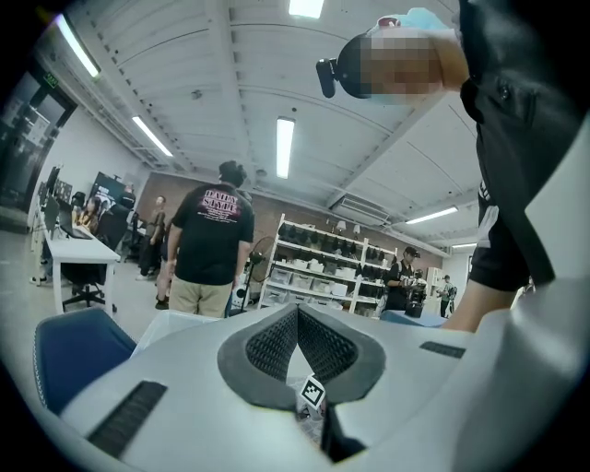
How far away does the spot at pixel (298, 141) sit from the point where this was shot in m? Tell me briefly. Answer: That's 1.92m.
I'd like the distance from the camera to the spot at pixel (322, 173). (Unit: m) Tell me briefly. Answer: Approximately 2.59m.
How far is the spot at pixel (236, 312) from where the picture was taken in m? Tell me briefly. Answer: Estimated at 2.03m.
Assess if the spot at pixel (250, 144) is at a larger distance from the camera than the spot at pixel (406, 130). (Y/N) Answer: Y
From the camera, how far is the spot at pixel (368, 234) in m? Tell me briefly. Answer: Estimated at 3.64m.
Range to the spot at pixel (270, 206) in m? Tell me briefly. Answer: Roughly 3.42m from the viewpoint.
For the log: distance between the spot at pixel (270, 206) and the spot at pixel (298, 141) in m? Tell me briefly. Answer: 1.80m or so.
